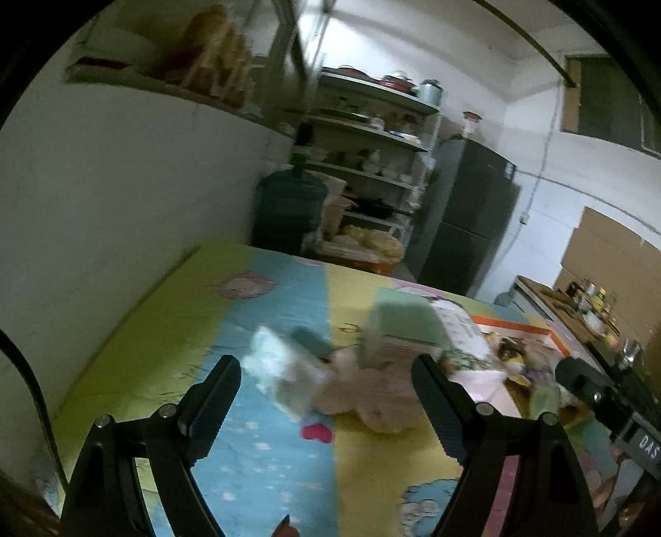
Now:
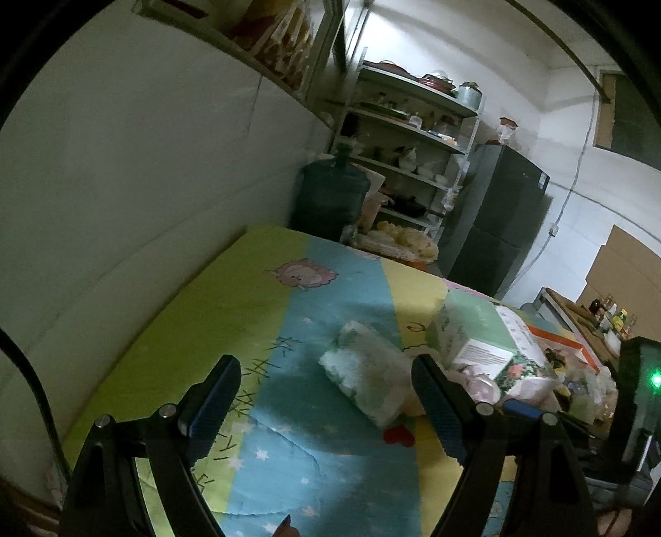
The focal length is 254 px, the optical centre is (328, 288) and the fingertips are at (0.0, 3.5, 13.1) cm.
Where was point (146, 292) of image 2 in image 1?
[104, 312]
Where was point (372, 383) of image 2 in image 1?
[282, 382]
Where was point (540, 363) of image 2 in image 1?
[480, 356]
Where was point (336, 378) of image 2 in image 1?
[255, 378]
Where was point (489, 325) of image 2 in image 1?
[418, 321]
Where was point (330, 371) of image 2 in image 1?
[249, 373]
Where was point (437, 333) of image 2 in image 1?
[367, 333]
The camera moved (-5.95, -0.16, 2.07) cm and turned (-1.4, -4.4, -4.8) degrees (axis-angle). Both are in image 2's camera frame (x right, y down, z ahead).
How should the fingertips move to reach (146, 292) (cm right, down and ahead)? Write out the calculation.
Match in image 1: (104, 312)
Lens distortion: too large to triangulate
Depth ≈ 18.9 cm
Right of the camera ≈ -16.8 cm
Down from the camera ≈ 0.4 cm
From the fingertips = (right, down, depth) - fingertips = (-16.8, 0.4, 18.9) - (0.0, 3.5, 13.1) = (-16.8, -3.1, 5.8) cm
Between the fingers? no
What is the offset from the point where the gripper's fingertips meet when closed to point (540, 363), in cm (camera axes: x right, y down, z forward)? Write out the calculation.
Match in image 1: (480, 356)
Lens distortion: too large to triangulate
Depth ≈ 19.4 cm
Right of the camera ≈ 23.0 cm
Down from the camera ≈ 8.1 cm
From the fingertips = (right, down, depth) - fingertips = (23.0, 8.1, 19.4) - (0.0, 3.5, 13.1) = (23.0, 4.6, 6.3) cm
Between the fingers? no
